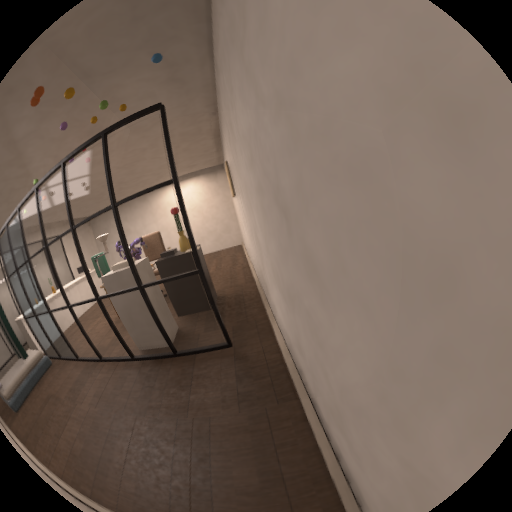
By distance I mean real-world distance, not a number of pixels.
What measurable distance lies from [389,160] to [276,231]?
0.784 meters

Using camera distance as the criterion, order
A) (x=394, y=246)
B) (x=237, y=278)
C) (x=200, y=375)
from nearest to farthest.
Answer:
1. (x=394, y=246)
2. (x=200, y=375)
3. (x=237, y=278)

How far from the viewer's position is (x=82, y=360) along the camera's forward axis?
5.575 feet

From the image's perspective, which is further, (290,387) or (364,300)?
(290,387)

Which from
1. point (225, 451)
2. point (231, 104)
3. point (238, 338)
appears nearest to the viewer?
point (225, 451)

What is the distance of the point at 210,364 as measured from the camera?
174.7 cm

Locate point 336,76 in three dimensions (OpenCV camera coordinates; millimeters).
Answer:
(125, -278, 172)

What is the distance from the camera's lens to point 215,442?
867 millimetres

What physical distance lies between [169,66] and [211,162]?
4.936 meters

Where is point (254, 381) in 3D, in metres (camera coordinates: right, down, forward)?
(-0.014, 1.153, 1.442)

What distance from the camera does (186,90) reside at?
163.1 centimetres

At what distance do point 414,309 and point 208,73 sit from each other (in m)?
2.689

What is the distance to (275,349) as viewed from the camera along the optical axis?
1.797 metres

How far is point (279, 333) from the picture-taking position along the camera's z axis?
1.909 m

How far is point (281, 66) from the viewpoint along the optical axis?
288mm

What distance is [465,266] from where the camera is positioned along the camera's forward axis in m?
0.099

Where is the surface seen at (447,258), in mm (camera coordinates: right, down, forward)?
(205, 3, 123)

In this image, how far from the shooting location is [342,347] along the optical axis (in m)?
0.453

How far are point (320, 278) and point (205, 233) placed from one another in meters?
6.867

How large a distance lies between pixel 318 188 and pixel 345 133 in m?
0.165

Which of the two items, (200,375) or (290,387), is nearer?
(290,387)

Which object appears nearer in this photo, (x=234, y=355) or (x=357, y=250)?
(x=357, y=250)

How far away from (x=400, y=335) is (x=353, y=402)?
390mm
